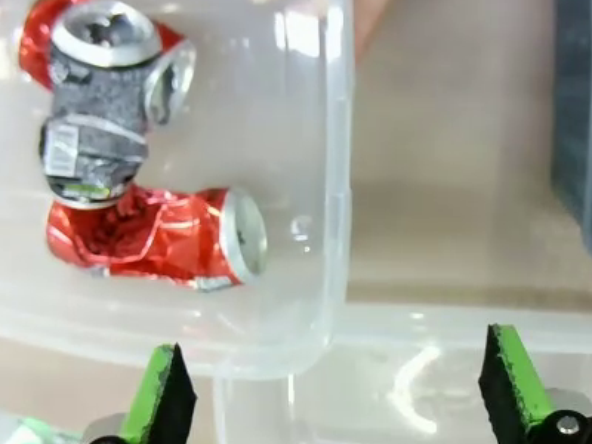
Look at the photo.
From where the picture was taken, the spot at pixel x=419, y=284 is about 40.2 cm away.
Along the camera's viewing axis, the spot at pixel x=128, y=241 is 25.9 cm out.
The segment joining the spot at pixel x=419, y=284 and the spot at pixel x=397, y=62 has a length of 16.7 cm.
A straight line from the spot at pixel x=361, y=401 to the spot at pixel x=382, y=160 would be 20.5 cm long.
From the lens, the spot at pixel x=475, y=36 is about 34.9 cm away.
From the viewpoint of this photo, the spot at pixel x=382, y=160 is 38.6 cm away.
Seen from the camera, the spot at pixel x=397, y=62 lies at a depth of 36.7 cm.
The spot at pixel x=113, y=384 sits 49.7 cm from the camera.
